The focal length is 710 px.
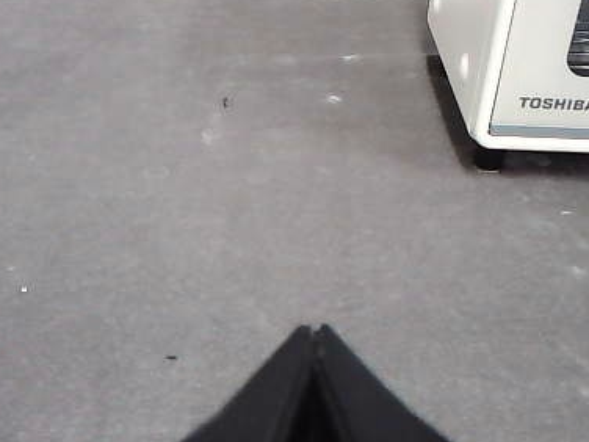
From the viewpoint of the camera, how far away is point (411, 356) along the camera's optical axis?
29.2 centimetres

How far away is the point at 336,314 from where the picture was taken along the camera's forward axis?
0.312 metres

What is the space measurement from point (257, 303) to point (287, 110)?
0.197 meters

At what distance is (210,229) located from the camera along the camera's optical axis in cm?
36.1

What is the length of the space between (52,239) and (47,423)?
0.115 meters

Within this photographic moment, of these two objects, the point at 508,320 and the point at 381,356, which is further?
the point at 508,320

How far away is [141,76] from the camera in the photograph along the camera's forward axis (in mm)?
516

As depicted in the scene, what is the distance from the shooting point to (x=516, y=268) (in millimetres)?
342

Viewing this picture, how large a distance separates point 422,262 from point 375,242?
27 mm

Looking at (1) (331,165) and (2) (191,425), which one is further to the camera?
(1) (331,165)

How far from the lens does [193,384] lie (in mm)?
276

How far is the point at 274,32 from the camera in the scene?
0.602 metres

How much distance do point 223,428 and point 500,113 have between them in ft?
1.063

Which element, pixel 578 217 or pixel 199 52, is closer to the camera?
pixel 578 217

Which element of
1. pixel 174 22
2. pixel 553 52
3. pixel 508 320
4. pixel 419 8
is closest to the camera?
pixel 508 320

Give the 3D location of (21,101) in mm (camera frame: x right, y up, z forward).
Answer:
(-180, 79, 474)

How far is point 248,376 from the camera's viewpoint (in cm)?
28.0

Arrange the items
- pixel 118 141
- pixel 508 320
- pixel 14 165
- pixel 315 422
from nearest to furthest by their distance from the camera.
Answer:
pixel 315 422 → pixel 508 320 → pixel 14 165 → pixel 118 141

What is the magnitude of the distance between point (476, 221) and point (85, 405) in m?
0.216

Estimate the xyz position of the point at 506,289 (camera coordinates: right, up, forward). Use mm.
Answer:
(99, -32, 330)

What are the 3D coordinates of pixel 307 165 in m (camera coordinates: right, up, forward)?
(0.008, 0.033, 0.419)

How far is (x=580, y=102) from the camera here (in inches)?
14.80

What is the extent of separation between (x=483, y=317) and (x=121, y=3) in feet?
1.577
